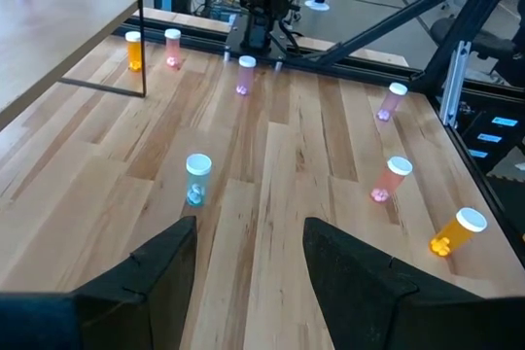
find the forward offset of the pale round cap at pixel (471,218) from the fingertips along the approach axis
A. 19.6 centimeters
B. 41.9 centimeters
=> A. 19.6 centimeters
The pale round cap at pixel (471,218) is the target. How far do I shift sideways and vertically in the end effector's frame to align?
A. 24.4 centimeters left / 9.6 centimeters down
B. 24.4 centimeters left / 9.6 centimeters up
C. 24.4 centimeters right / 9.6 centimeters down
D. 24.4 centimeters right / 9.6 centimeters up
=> C. 24.4 centimeters right / 9.6 centimeters down
